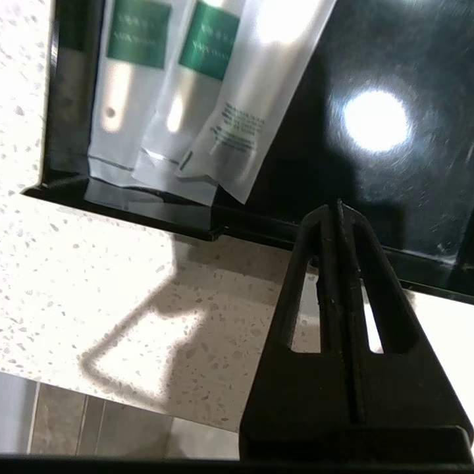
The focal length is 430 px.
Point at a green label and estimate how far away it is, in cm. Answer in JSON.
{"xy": [210, 37], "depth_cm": 18.5}
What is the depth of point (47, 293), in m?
0.24
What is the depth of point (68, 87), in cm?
19.0
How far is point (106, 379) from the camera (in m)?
0.25
